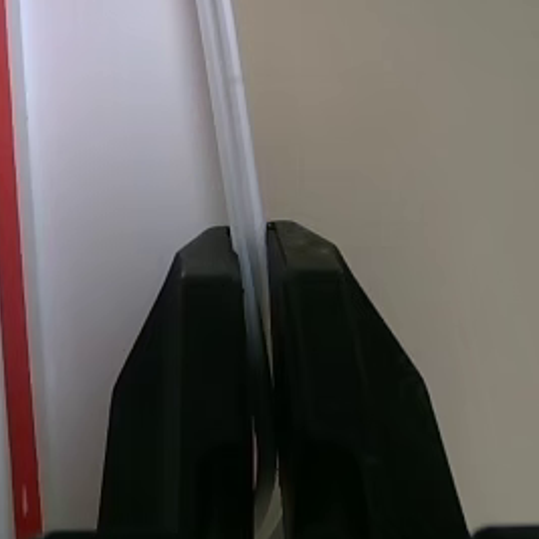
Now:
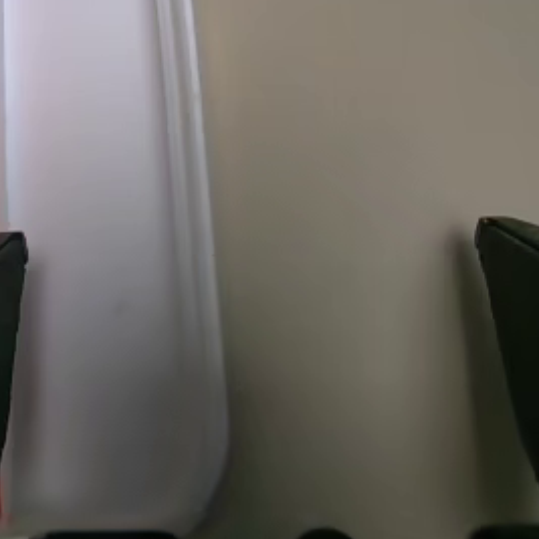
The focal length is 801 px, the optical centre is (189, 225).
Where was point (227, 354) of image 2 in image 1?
hidden
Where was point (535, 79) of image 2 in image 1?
out of view
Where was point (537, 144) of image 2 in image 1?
out of view
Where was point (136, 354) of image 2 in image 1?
hidden
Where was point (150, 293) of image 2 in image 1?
hidden
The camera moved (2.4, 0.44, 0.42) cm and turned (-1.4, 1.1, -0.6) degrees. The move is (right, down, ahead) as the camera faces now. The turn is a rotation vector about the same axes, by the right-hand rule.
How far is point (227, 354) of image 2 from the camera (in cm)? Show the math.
Same point in image 1: hidden, so can't triangulate
Estimated depth ≈ 13.6 cm
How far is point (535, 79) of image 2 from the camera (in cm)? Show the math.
Same point in image 1: out of view, so can't triangulate
Estimated depth ≈ 14.3 cm
